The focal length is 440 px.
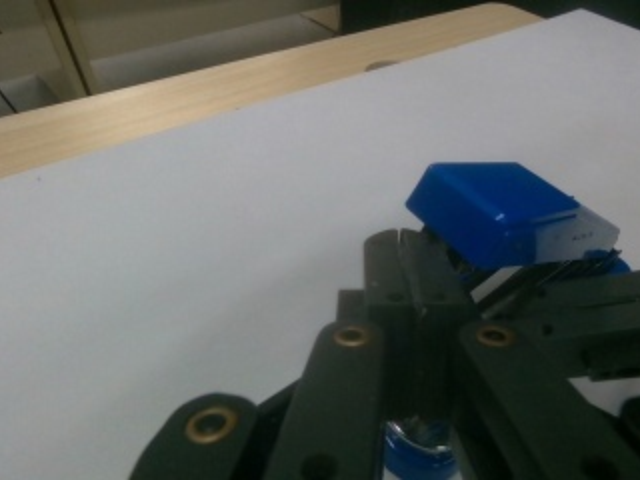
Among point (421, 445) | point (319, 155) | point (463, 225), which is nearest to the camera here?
point (463, 225)

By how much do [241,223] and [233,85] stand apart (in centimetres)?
17.4

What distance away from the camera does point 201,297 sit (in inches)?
6.84

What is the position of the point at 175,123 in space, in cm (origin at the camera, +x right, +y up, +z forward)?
(-9.6, 7.8, 29.7)

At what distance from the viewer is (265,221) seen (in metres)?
0.203

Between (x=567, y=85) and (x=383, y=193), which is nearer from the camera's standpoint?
(x=383, y=193)

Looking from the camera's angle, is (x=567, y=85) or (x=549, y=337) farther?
(x=567, y=85)

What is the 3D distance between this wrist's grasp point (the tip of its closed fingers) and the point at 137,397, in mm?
96

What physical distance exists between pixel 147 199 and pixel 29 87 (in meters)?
1.227

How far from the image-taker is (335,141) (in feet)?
0.817

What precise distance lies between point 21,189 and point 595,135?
1.057 feet

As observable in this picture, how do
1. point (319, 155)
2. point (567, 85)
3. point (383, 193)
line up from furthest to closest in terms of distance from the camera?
point (567, 85), point (319, 155), point (383, 193)

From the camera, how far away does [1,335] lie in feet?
0.531

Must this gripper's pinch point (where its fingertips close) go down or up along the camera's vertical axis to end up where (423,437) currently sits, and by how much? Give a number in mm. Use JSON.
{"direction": "down", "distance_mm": 45}

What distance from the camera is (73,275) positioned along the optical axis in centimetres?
18.1

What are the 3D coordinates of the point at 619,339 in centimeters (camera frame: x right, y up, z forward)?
(6.4, -2.1, 8.8)

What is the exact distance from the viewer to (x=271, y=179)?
224mm

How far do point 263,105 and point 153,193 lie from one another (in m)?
0.096

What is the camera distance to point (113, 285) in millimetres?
177

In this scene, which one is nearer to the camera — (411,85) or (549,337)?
(549,337)

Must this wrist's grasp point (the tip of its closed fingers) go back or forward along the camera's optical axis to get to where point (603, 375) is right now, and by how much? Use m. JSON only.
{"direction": "back", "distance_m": 0.019}

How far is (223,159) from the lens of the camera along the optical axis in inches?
9.22

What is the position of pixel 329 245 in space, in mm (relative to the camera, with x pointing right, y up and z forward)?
(4, -2, 194)

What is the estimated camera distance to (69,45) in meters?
1.173

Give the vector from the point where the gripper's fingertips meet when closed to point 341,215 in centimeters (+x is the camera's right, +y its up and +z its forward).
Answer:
(-0.9, 1.9, 9.5)

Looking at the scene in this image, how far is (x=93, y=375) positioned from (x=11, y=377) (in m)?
0.026

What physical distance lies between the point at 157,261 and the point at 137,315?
0.027 metres
